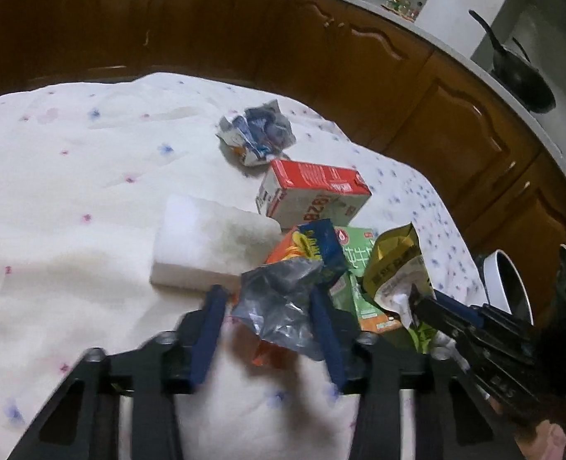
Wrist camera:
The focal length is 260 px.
(1) Guess how far the white foam block at (x=208, y=244) is from the lens. Round it. Use a full sentence.
Solution: The white foam block at (x=208, y=244) sits 0.13 meters from the camera.
(2) is the flowered tablecloth at (x=51, y=202) closer than 0.08 meters to the camera
Answer yes or no.
Solution: No.
(3) distance from camera to the green carton at (x=355, y=260)? Round it. Use a full sentence.
Solution: From the lens, the green carton at (x=355, y=260) is about 0.18 meters away.
(4) Say which is nearer to the lens: the crumpled blue wrapper at (x=258, y=136) or the pouch at (x=394, y=264). Use a full sentence.
Solution: Between the crumpled blue wrapper at (x=258, y=136) and the pouch at (x=394, y=264), the one more in the foreground is the pouch.
(5) how much deeper in the frame is pixel (x=409, y=343) than pixel (x=390, y=364)
Round it. Use a full sentence.
Solution: The depth gap between pixel (x=390, y=364) and the farther pixel (x=409, y=343) is 0.10 meters.
(6) Could you estimate how far pixel (x=235, y=24) is from the camera? Round it. Use a full sentence.
Solution: The camera depth at pixel (x=235, y=24) is 1.01 meters.
(7) How much depth separates pixel (x=292, y=102) from pixel (x=181, y=26)? Round it. Use a full sentence.
Solution: Compared with pixel (x=292, y=102), pixel (x=181, y=26) is farther from the lens by 0.41 meters.
